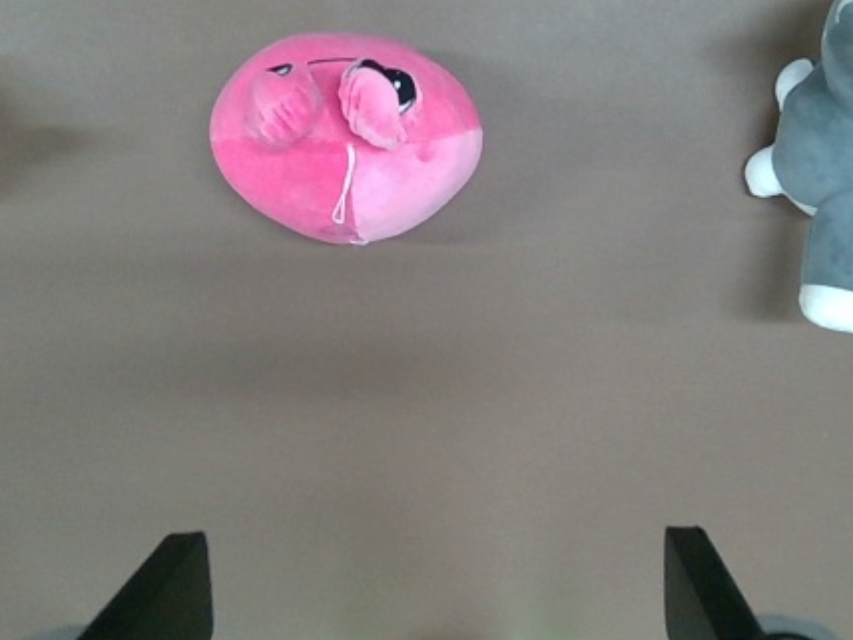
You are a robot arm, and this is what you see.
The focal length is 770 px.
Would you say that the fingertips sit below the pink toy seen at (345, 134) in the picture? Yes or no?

Yes.

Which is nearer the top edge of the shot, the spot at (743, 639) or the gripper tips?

The gripper tips.

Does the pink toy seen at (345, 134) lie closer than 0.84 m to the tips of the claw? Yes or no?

Yes.

